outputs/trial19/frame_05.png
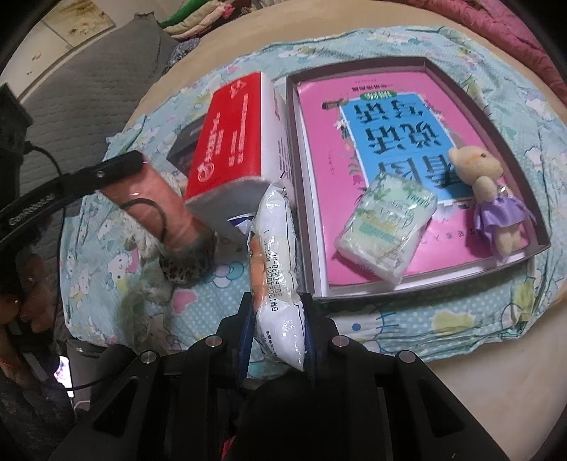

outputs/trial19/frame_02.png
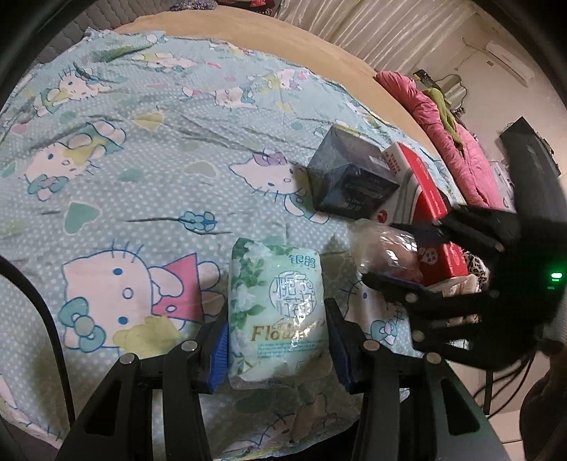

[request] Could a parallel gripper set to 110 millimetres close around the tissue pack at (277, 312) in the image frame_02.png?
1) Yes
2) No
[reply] 1
